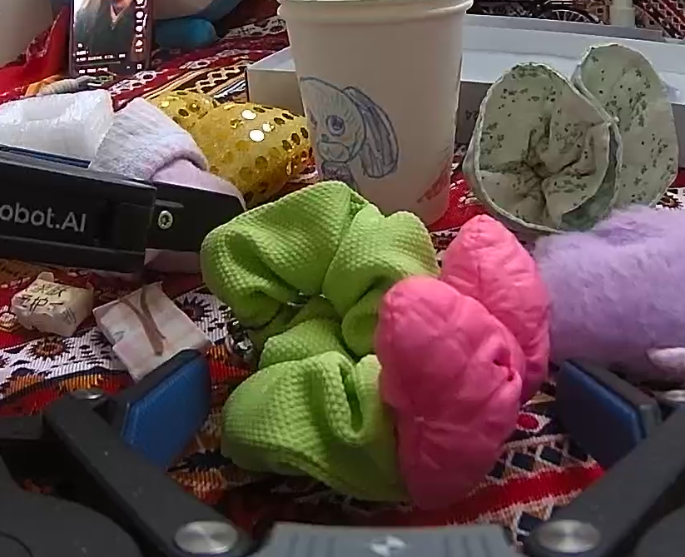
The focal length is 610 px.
How far do you reckon pixel (x=257, y=125) is from pixel (x=272, y=275)?
Options: 10 centimeters | 15 centimeters
15 centimeters

How far do you reckon pixel (x=257, y=280) is from pixel (x=440, y=312) (centimetres)? No need to be exact.
5 centimeters

How far do you reckon pixel (x=295, y=87) is from pixel (x=260, y=47)?
Options: 50 centimeters | 28 centimeters
28 centimeters

Depth comparison between pixel (x=272, y=275) and pixel (x=295, y=87): which is farther?
Options: pixel (x=295, y=87) | pixel (x=272, y=275)
pixel (x=295, y=87)

